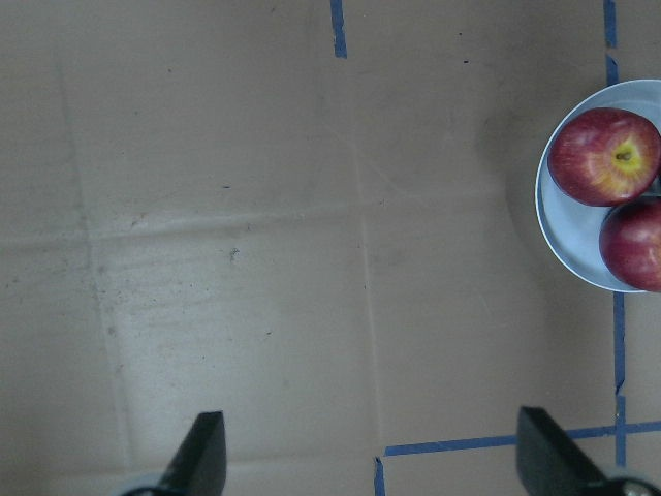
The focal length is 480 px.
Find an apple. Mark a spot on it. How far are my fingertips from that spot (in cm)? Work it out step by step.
Where the fingertips would meet: pixel (368, 422), depth ≈ 16.0 cm
Apple: pixel (604, 155), depth ≈ 36.0 cm
Ahead = object depth − fingertip depth = 36.0 − 16.0 = 20.0 cm
Right of the fingertips ≈ 19.3 cm
Down from the fingertips ≈ -12.9 cm
Straight-line distance = √(ahead² + right² + down²) = √(20.0² + 19.3² + (-12.9)²) = 30.6 cm
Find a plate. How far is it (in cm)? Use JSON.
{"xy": [570, 224], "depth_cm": 43.1}
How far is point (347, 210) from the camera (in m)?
0.44
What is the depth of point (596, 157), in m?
0.36
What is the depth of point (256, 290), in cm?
44.8
